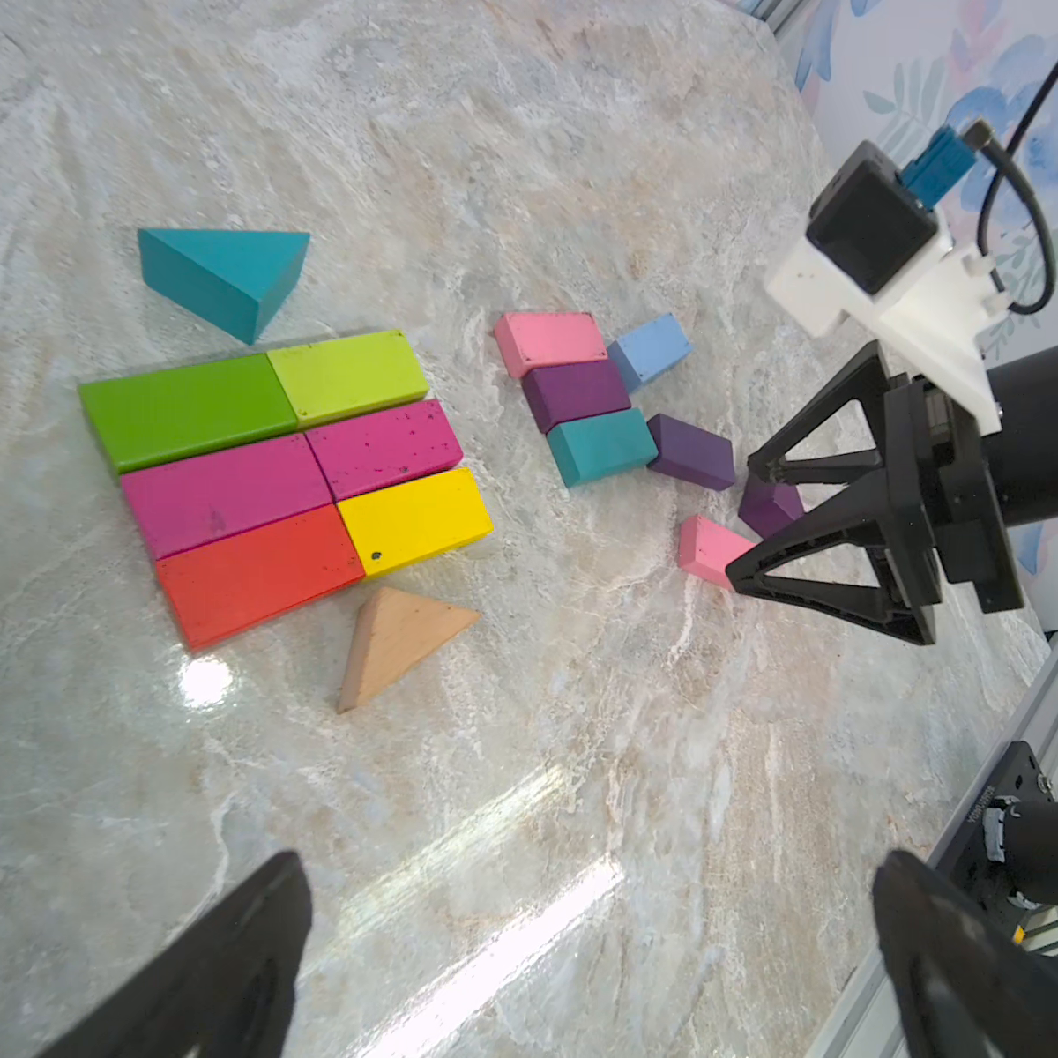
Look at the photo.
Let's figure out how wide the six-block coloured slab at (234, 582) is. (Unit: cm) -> 3.0 centimetres.
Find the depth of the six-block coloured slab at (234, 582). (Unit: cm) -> 20.4 centimetres.
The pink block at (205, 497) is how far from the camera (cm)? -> 20.5 centimetres.
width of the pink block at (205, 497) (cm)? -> 2.8 centimetres.
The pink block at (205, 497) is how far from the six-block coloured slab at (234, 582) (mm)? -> 30 millimetres.
